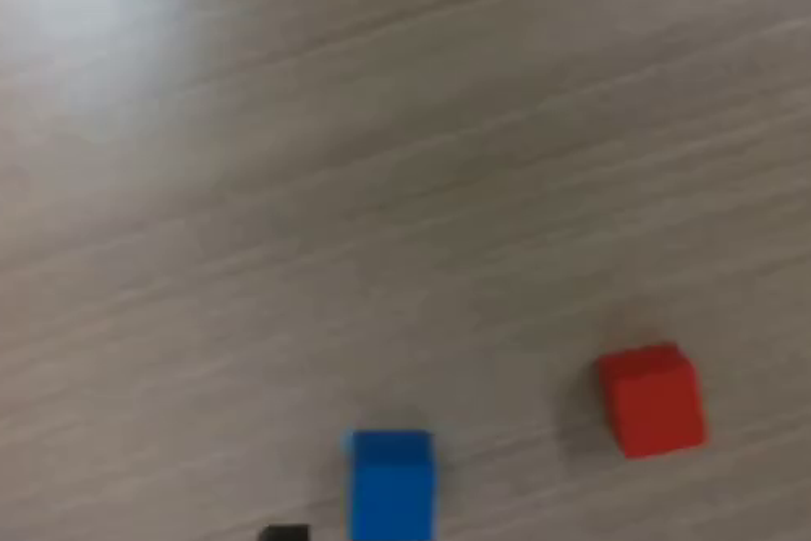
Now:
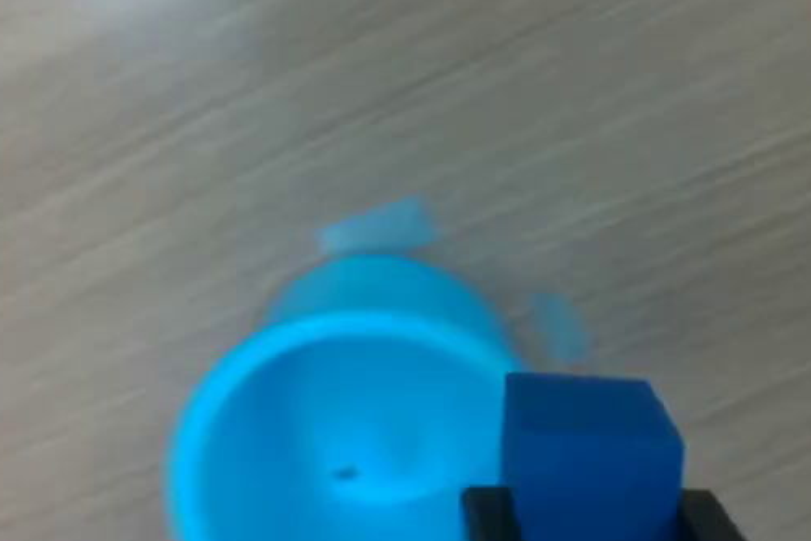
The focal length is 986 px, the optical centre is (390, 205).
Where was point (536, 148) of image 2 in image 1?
[56, 501]
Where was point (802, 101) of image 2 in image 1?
[292, 483]
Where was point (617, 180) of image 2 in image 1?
[129, 536]
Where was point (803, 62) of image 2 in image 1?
[294, 450]
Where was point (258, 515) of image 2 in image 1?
out of view
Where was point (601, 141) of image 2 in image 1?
[115, 501]
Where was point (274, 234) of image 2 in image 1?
out of view
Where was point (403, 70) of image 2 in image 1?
out of view
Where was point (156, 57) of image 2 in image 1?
out of view
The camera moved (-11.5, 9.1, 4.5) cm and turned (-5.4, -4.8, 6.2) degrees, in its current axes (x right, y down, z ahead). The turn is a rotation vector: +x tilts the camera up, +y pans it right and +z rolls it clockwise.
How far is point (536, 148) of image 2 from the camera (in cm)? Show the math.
Same point in image 1: (56, 501)
Lens distortion: small
With the camera's turn undone = (56, 501) rotated by (5.4, 4.8, -6.2) degrees = (180, 425)
Parallax in x = 180 - 536 = -356 px
Pixels from centre = 180 - 390 = -210 px
Depth = (focal length × move right - pixels from centre × move ahead) / parallax = (986 × (-11.5) - (-210) × 4.5) / (-356) = (-11339 - (-945)) / (-356) = -10394 / (-356) = 29.2 cm
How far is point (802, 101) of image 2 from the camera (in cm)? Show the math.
Same point in image 1: (292, 483)
Lens distortion: small
With the camera's turn undone = (292, 483) rotated by (5.4, 4.8, -6.2) degrees = (401, 389)
Parallax in x = 401 - 802 = -401 px
Pixels from centre = 401 - 390 = 11 px
Depth = (focal length × move right - pixels from centre × move ahead) / parallax = (986 × (-11.5) - 11 × 4.5) / (-401) = (-11339 - 49.5) / (-401) = -11388.5 / (-401) = 28.4 cm
